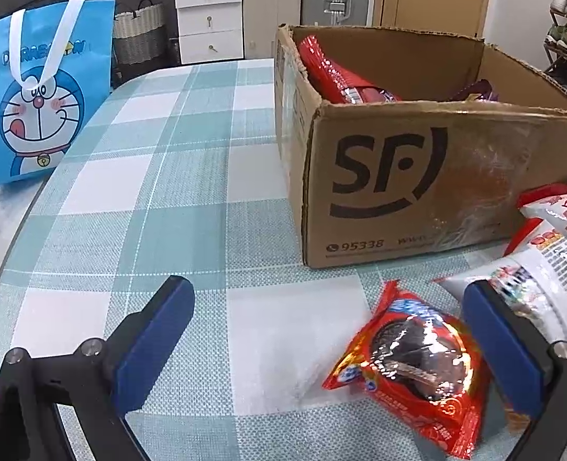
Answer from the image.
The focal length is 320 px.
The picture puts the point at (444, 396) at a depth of 11.0 centimetres.
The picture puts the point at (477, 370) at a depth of 11.3 centimetres.
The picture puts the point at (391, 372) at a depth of 12.0 centimetres.
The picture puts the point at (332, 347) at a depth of 15.9 centimetres.
